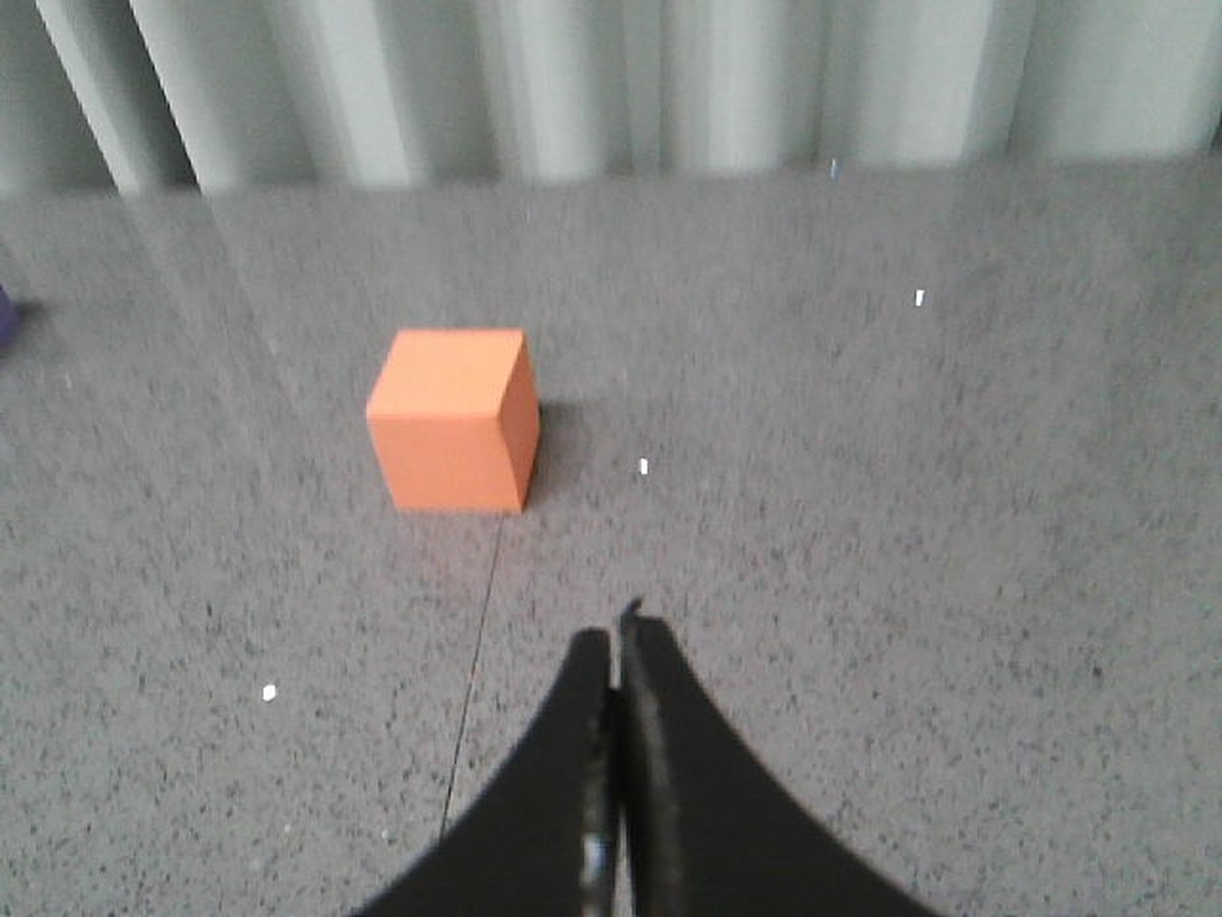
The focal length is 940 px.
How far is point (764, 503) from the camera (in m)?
0.429
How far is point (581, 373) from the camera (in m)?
0.508
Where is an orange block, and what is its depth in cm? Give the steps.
Location: (451, 411)
Opposite edges: (453, 329), (453, 509)
Size in pixels = 509 - 329 = 180 px
Actual size ≈ 8.4 cm
Depth = focal length * actual size / size in pixels = 940 * 8.4 / 180 = 43.9 cm
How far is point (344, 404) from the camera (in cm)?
50.2
